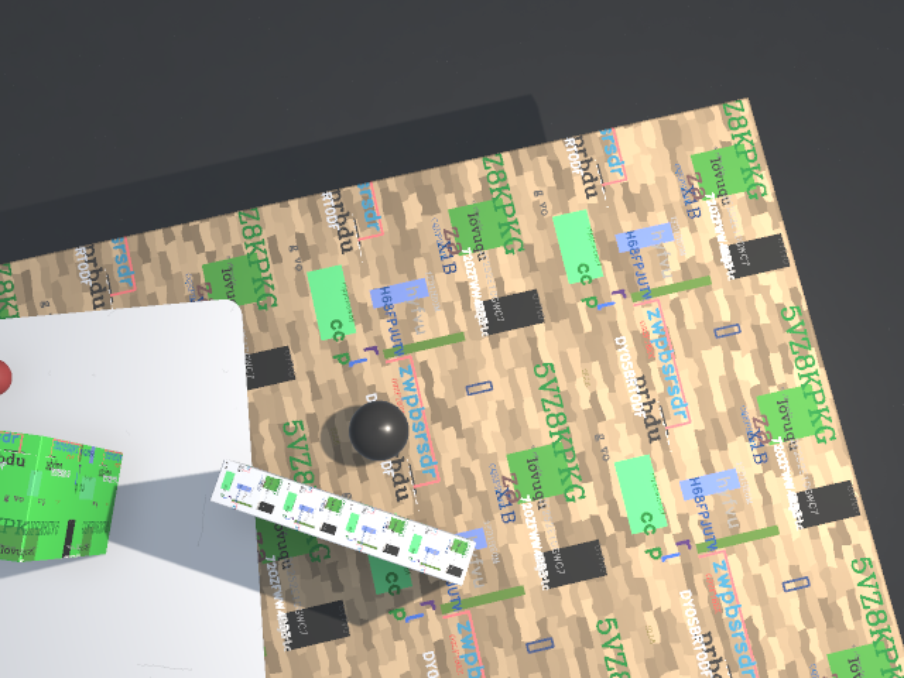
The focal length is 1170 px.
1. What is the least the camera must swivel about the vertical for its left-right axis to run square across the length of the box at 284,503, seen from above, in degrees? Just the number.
72
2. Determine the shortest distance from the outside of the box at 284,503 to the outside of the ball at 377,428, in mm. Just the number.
41
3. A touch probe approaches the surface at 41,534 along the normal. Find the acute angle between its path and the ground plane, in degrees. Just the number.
0
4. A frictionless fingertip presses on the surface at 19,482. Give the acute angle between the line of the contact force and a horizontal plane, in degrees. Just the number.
90
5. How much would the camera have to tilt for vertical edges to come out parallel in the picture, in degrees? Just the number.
81
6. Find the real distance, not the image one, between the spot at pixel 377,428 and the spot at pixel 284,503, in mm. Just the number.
125
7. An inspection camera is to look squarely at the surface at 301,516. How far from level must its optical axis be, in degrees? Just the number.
90
